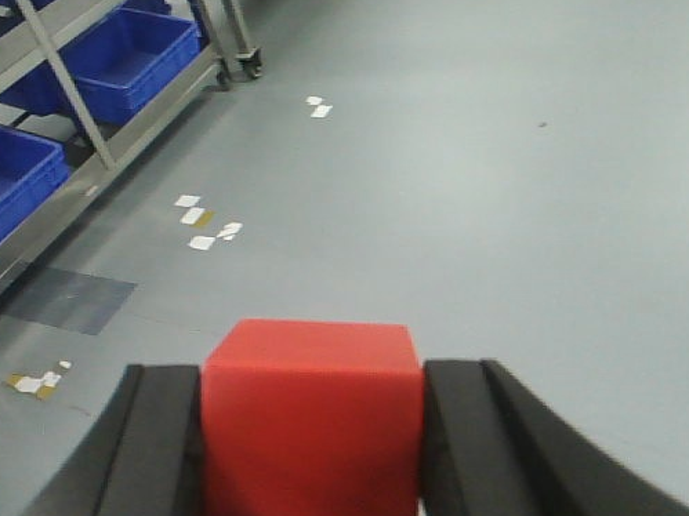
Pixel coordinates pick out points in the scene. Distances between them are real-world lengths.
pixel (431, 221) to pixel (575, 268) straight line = 0.37 meters.
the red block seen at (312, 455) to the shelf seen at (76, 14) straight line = 1.63 meters.
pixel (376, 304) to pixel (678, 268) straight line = 0.61 meters.
